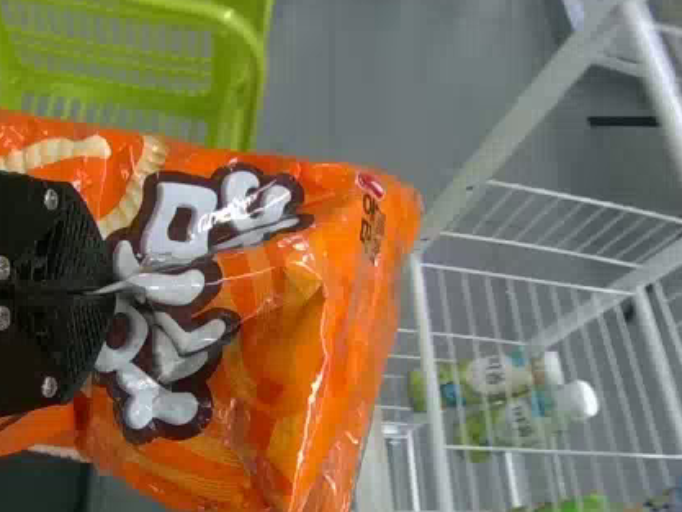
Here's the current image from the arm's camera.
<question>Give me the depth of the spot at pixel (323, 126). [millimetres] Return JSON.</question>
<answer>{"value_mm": 1607}</answer>
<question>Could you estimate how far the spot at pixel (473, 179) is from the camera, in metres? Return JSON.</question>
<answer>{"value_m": 0.489}</answer>
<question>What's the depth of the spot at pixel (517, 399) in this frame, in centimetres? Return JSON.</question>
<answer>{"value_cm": 73.1}</answer>
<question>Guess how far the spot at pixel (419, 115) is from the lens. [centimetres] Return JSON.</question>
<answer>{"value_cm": 174.6}</answer>
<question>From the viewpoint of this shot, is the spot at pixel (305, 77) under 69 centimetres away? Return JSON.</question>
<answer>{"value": false}</answer>
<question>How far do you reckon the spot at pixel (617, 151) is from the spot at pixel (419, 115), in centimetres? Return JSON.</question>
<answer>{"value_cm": 64.8}</answer>
